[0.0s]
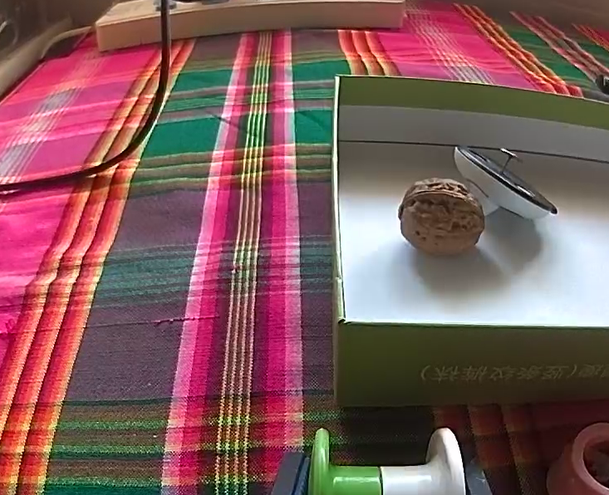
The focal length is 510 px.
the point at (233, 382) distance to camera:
0.146 meters
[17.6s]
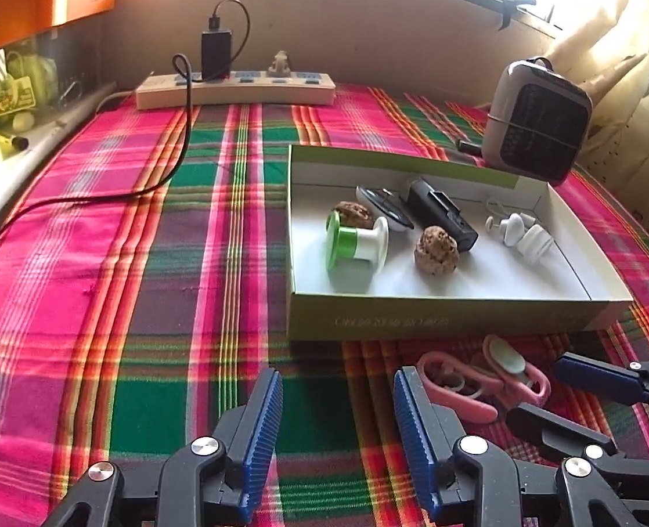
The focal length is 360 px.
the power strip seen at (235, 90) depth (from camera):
0.393 meters
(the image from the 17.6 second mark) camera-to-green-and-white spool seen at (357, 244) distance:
0.197 meters
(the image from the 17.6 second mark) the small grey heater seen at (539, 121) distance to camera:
0.305 meters
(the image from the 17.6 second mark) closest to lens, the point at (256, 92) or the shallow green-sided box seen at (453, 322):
the shallow green-sided box seen at (453, 322)
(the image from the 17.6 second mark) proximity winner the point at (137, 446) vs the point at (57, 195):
the point at (137, 446)
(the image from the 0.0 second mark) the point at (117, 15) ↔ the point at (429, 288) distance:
0.369 meters
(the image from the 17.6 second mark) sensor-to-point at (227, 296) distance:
0.190 meters
